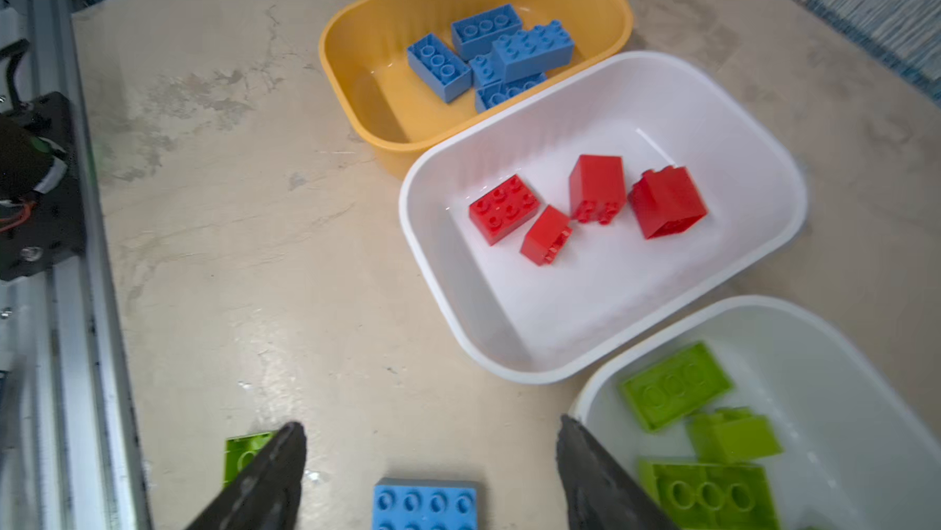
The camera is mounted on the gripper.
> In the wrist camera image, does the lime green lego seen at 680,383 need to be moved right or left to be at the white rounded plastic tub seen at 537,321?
left
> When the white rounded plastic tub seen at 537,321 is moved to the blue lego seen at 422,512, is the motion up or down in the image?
down
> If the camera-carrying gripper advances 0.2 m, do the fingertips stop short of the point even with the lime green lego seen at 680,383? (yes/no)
no
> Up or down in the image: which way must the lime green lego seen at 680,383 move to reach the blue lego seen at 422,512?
down
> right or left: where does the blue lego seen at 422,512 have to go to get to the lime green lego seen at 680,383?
right
